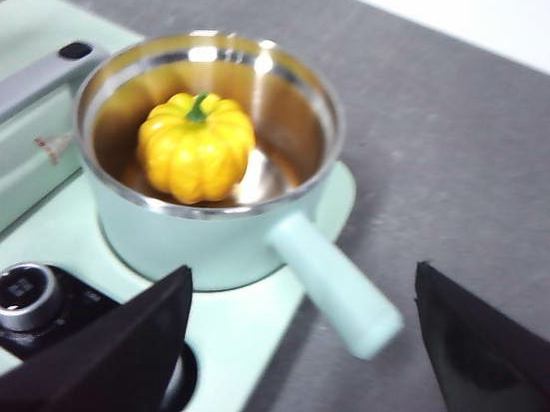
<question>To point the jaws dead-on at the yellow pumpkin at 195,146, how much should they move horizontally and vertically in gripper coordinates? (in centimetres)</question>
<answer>left 7.2 cm and down 2.0 cm</answer>
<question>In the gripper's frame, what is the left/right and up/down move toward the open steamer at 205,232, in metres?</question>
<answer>left 0.052 m and down 0.043 m</answer>
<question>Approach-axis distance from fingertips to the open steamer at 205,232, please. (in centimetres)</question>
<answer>around 10.4 cm</answer>
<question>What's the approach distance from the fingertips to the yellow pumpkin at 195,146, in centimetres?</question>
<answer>around 18.0 cm</answer>
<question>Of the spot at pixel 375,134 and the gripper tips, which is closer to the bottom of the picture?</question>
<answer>the gripper tips</answer>
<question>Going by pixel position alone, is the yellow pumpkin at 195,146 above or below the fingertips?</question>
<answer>above</answer>
